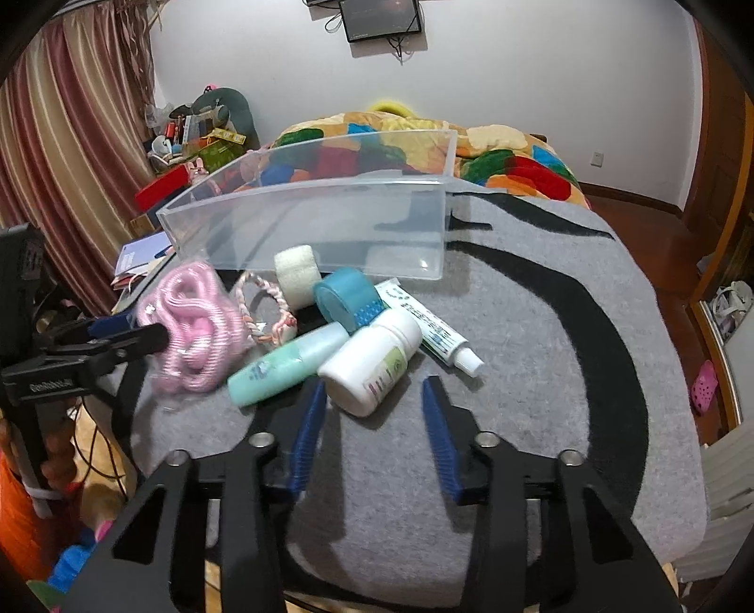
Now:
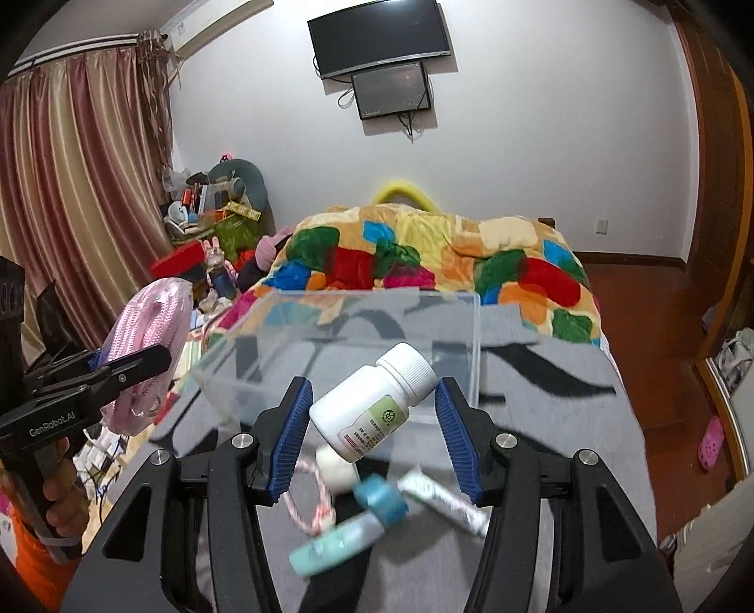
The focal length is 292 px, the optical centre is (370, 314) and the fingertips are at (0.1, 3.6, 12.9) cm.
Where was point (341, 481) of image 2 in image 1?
[303, 283]
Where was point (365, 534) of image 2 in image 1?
[325, 348]
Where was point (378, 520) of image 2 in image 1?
[342, 331]
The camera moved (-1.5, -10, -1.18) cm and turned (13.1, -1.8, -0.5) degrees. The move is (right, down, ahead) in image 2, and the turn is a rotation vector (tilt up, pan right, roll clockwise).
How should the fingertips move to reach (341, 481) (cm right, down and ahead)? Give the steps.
In image 1: (303, 283)
Lens distortion: too large to triangulate
Estimated depth ≈ 18.0 cm
Right of the camera ≈ -2.0 cm
Down from the camera ≈ 11.8 cm
From the fingertips = (right, down, depth) − fingertips = (-2.0, 11.8, 18.0) − (0.1, 3.6, 12.9) = (-2.1, 8.2, 5.1) cm
Between the fingers? no
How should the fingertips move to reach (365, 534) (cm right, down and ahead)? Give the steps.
In image 1: (325, 348)
Lens distortion: too large to triangulate
Estimated depth ≈ 15.4 cm
Right of the camera ≈ -0.3 cm
Down from the camera ≈ 14.7 cm
From the fingertips = (right, down, depth) − fingertips = (-0.3, 14.7, 15.4) − (0.1, 3.6, 12.9) = (-0.4, 11.1, 2.5) cm
Between the fingers? no
